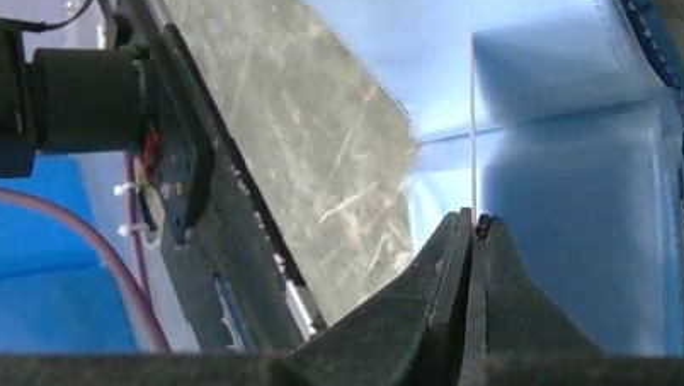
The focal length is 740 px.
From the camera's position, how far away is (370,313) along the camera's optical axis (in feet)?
0.31

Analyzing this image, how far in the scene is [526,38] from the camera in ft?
0.52

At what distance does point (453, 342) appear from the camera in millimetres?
88

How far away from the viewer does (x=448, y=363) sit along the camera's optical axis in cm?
8.2

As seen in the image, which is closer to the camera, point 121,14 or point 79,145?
point 79,145

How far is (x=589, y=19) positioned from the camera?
5.64 inches

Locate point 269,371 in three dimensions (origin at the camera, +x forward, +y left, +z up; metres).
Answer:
(0.036, 0.003, -0.008)

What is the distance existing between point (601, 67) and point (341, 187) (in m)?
0.15

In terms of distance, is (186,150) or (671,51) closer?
(671,51)

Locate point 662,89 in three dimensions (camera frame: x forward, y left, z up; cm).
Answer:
(13.8, -6.4, 2.1)

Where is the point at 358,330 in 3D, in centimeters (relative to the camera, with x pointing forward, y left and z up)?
(8.9, -0.2, -1.6)

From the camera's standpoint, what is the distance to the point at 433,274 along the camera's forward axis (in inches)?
4.23

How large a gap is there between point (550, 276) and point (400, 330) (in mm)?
84

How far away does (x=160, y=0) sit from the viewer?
49.2 centimetres

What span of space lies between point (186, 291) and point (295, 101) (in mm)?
187

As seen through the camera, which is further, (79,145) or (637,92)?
(79,145)

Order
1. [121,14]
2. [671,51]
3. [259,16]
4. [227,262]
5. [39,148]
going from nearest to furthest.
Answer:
[671,51]
[259,16]
[227,262]
[39,148]
[121,14]

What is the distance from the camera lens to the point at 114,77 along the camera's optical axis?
46.4 cm

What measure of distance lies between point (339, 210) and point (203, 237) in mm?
164

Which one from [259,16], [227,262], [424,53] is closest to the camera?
[424,53]

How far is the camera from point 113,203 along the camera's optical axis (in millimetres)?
638

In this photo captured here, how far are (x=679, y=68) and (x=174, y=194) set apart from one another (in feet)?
1.12

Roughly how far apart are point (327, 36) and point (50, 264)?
423 millimetres
